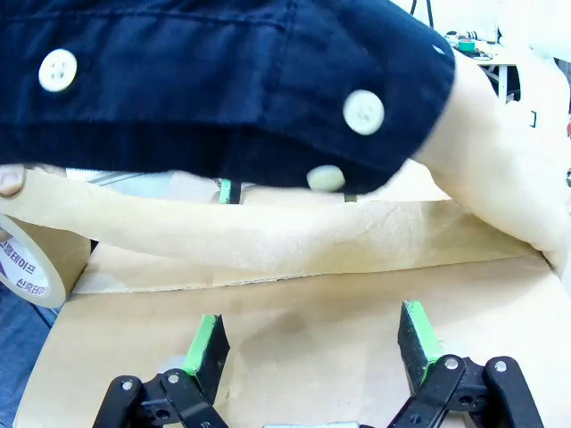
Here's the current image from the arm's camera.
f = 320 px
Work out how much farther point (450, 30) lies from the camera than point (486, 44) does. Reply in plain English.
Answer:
Point (450, 30) is 75 centimeters farther back.
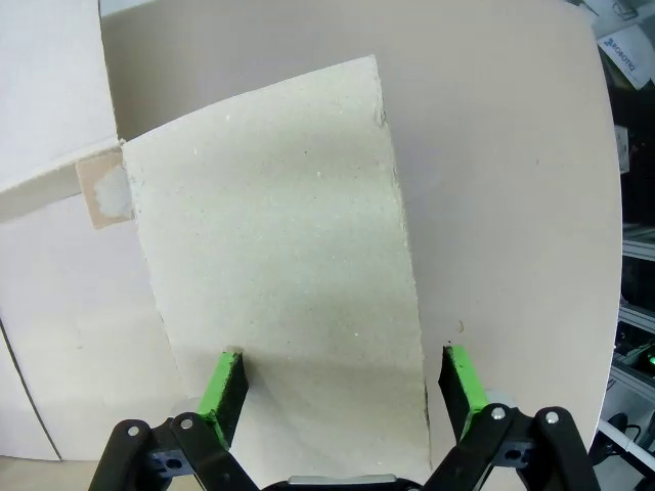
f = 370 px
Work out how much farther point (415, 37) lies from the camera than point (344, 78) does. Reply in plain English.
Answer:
Point (415, 37) is 15 centimeters farther back.
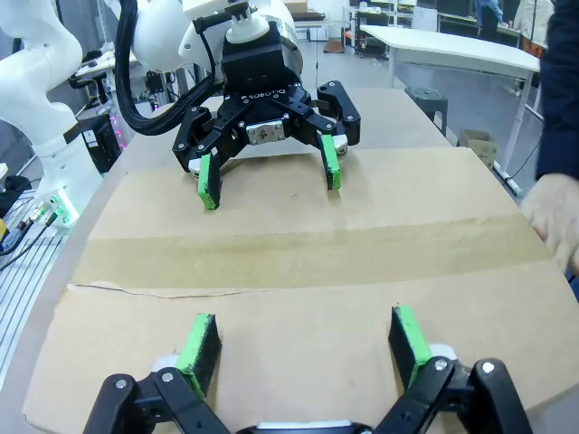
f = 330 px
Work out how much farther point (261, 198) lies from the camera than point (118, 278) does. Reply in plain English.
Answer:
Point (261, 198) is 7 centimeters farther back.
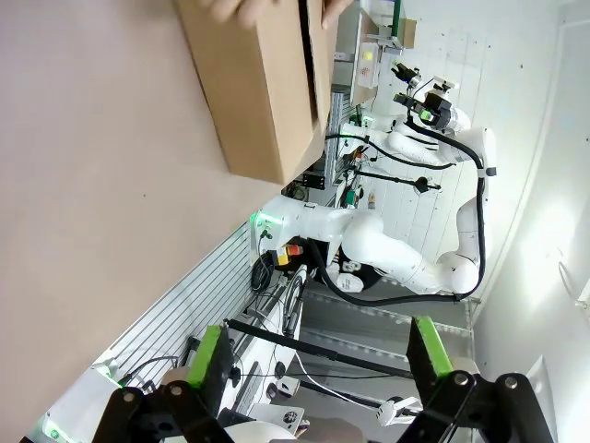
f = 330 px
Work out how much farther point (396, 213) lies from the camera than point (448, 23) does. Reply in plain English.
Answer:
Point (396, 213) is 101 centimeters farther back.
